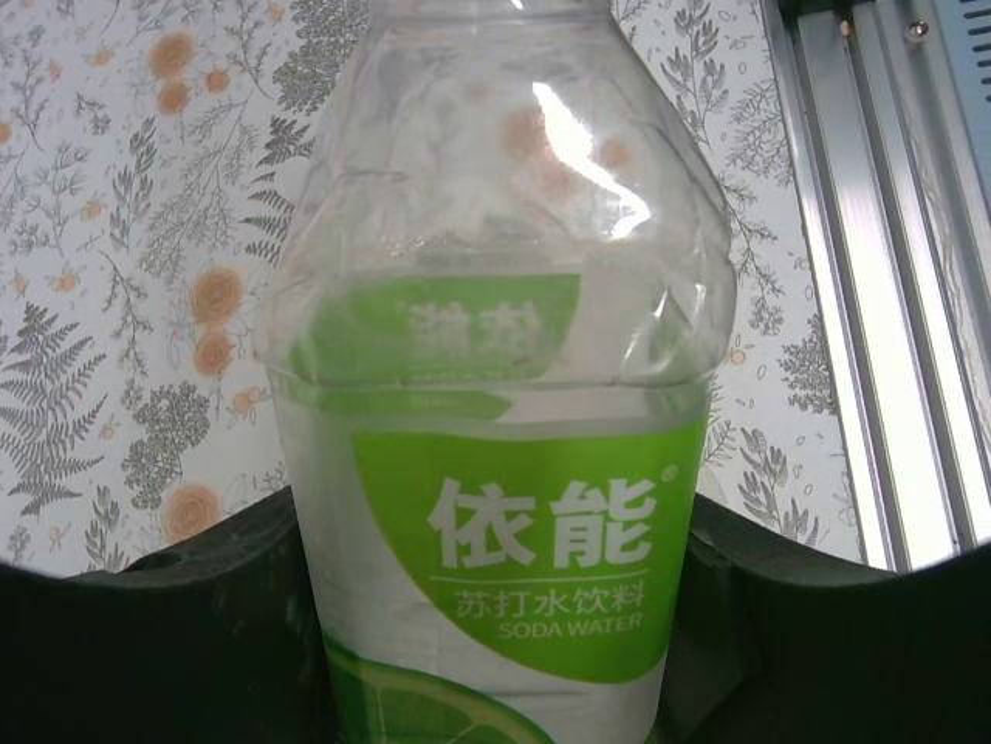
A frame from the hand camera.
1. Find the true width of the green label at pixel <545, 543>.
36 mm
2. Tell me the distance from the viewpoint to the green label at pixel <545, 543>.
69 mm
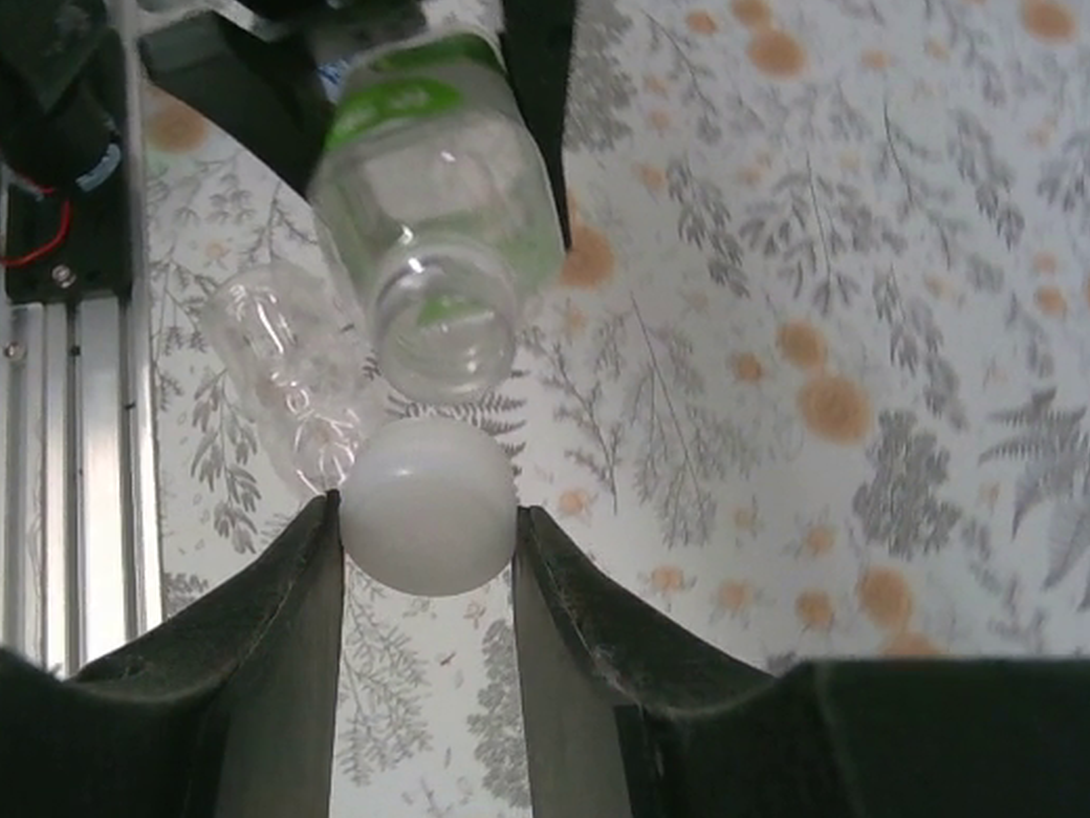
3. Find the true width of the white round cap.
30 mm
4. Tell me the distance from the viewpoint to the white round cap.
138 mm
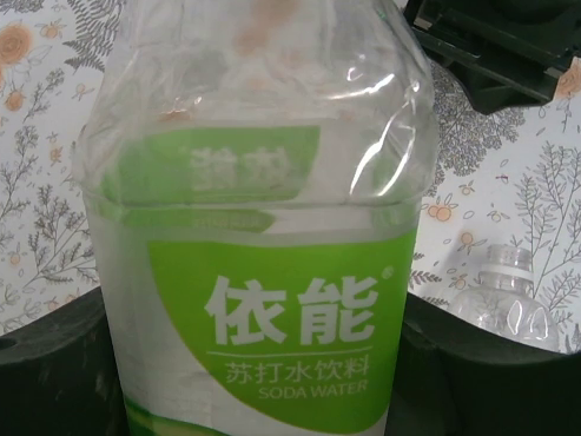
5. Tell me the distance from the viewpoint to the bottle at pixel <257, 152>.
65 mm
